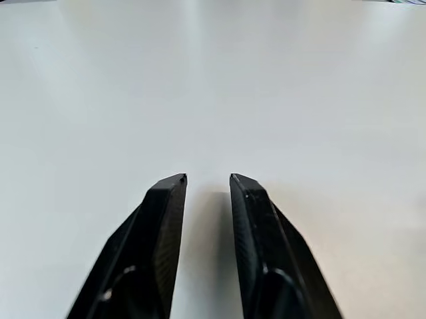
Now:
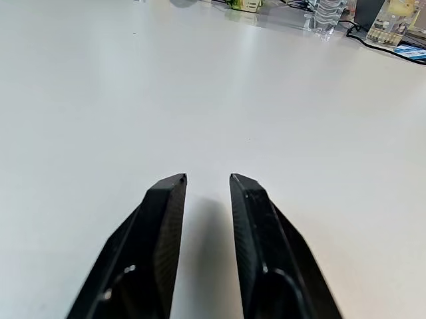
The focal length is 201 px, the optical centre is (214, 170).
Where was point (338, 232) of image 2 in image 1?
[346, 275]
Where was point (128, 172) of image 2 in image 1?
[69, 272]
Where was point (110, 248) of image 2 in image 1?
on the gripper
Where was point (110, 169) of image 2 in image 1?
[46, 273]
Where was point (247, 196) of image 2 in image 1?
on the gripper
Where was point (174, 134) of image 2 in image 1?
[123, 189]
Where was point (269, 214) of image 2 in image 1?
on the gripper
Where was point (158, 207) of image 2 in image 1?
on the gripper
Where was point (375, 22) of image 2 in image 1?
out of view
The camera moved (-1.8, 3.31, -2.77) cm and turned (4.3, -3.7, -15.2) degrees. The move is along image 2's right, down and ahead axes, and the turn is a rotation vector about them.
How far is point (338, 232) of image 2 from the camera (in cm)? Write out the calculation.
Match in image 1: (346, 275)
Lens distortion: small
Without the rotation = (346, 275) rotated by (-4.3, 3.7, 15.2) degrees = (335, 336)
Parallax in y = 336 - 232 = 104 px
Pixels from centre = 336 - 170 = 166 px
Depth = (focal length * move down - pixels from centre * move ahead) / parallax = (201 * 3.31 - 166 * (-2.77)) / 104 = (665.31 - (-459.82)) / 104 = 1125.13 / 104 = 10.8 cm
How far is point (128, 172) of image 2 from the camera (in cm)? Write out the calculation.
Match in image 1: (69, 272)
Lens distortion: small
Without the rotation = (69, 272) rotated by (-4.3, 3.7, 15.2) degrees = (61, 246)
Parallax in y = 246 - 172 = 74 px
Pixels from centre = 246 - 170 = 76 px
Depth = (focal length * move down - pixels from centre * move ahead) / parallax = (201 * 3.31 - 76 * (-2.77)) / 74 = (665.31 - (-210.52)) / 74 = 875.83 / 74 = 11.8 cm
